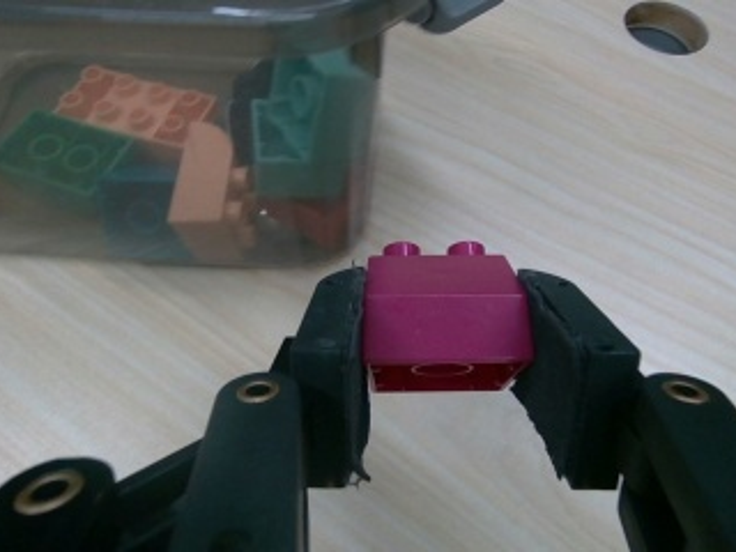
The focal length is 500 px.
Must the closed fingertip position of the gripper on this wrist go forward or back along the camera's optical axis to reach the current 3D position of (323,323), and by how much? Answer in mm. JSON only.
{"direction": "back", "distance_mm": 31}

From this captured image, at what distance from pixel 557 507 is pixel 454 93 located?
202 millimetres

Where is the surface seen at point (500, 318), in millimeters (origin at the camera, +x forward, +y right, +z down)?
(91, 25, 8)

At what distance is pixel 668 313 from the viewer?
0.200m

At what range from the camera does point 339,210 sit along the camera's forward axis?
0.600 feet

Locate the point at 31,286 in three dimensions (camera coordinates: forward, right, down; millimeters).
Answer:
(214, -138, 4)

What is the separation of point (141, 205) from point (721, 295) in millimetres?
241

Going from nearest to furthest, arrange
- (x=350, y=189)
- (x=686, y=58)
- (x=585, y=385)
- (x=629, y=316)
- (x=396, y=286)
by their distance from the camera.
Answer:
(x=585, y=385) < (x=396, y=286) < (x=350, y=189) < (x=629, y=316) < (x=686, y=58)

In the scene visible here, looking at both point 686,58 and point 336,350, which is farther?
point 686,58

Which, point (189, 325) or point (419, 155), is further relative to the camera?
point (419, 155)

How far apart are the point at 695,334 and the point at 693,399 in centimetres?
16.0

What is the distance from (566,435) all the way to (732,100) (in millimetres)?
276

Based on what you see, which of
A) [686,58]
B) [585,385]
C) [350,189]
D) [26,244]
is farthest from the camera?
[686,58]

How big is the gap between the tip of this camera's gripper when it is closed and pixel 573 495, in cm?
10.7

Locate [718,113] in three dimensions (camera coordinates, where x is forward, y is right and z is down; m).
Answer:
(0.253, 0.187, -0.087)

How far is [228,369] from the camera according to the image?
0.195 m

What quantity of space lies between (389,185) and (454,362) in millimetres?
156

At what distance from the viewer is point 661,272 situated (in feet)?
0.687

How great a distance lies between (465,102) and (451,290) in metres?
0.193

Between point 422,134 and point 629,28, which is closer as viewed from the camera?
point 422,134

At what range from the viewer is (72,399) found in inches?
7.52

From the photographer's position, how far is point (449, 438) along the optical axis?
18.0 cm

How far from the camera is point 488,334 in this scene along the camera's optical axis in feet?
0.296

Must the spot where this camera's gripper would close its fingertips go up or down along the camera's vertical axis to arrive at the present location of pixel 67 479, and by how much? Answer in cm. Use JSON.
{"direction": "down", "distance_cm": 1.7}

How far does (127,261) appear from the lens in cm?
21.9

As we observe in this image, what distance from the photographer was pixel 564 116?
0.254m

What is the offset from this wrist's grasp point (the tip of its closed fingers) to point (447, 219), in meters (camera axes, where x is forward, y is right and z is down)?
(0.113, 0.020, -0.032)
